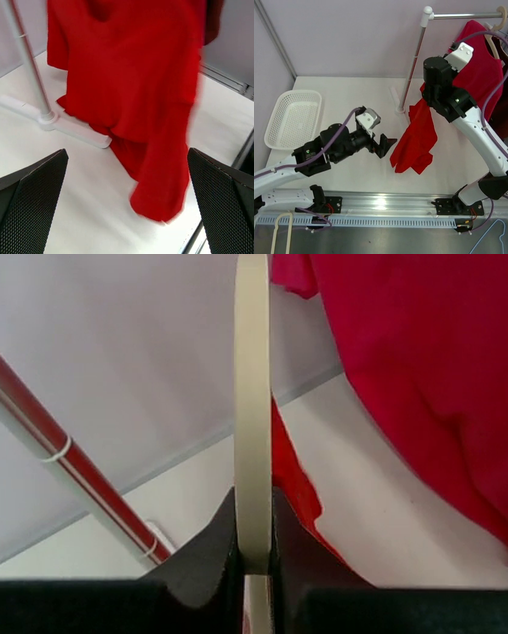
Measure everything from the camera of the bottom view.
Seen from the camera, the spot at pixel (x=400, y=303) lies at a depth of 16 inches.
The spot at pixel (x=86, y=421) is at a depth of 24 inches.
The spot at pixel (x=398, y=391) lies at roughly 19 inches from the camera.
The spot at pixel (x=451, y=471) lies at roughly 20 inches from the camera.
